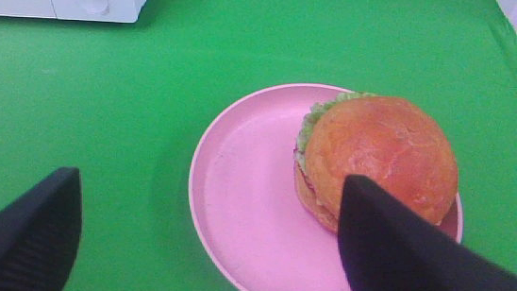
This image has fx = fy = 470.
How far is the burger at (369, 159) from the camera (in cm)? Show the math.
Actual size ≈ 10.8 cm
Edges: (295, 165), (454, 154)
Size in pixels = √((454 − 295)² + (165 − 154)²) = 159 px
Depth = focal length × actual size ÷ size in pixels = 470 × 10.8 ÷ 159 = 31.9 cm
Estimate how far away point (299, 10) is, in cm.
56.8
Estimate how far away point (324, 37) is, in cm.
53.4
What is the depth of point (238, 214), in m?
0.378
